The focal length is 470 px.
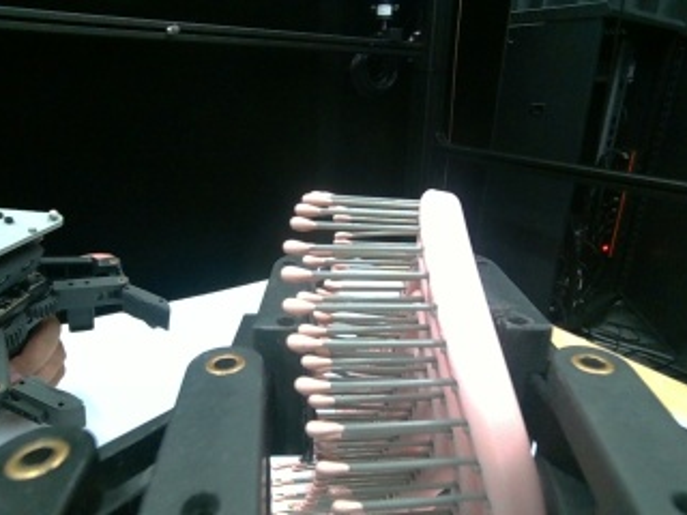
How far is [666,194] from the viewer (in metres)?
0.967

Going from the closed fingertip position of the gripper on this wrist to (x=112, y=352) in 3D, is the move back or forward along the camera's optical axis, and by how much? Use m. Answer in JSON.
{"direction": "forward", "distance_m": 0.346}

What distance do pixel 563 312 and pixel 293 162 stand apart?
1.142 meters

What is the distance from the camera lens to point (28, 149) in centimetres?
98.1

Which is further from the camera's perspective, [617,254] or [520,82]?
[617,254]

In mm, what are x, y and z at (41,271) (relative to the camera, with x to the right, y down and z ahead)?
(-212, 10, 325)

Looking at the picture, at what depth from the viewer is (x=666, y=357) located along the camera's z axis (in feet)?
5.378

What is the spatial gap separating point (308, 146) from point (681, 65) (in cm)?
127.6

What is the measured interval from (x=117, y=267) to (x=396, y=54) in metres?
1.204

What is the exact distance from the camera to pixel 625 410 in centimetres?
6.3

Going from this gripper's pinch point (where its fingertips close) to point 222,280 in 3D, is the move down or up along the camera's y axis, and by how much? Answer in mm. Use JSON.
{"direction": "down", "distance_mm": 58}

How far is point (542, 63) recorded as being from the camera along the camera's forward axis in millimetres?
1391

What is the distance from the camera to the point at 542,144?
1456 mm

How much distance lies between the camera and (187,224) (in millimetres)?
1235

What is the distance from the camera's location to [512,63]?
1.447 metres

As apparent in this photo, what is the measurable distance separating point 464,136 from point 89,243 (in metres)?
1.117

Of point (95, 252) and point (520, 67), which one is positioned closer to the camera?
point (95, 252)

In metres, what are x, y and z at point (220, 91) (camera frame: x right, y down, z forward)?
(-0.312, -0.422, 1.178)

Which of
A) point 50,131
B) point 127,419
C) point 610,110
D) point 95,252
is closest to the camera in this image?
point 127,419

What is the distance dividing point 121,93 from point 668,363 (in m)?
1.891

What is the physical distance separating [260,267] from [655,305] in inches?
55.89

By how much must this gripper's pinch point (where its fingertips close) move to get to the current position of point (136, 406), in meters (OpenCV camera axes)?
(-0.181, 0.118, 0.276)

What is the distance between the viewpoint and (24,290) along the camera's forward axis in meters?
0.303

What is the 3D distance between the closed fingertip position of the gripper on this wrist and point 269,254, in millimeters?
1317

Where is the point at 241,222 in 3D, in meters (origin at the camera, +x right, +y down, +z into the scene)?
(-0.289, -0.101, 1.324)

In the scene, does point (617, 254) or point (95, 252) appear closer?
point (95, 252)

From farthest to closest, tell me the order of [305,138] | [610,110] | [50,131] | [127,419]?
1. [610,110]
2. [305,138]
3. [50,131]
4. [127,419]
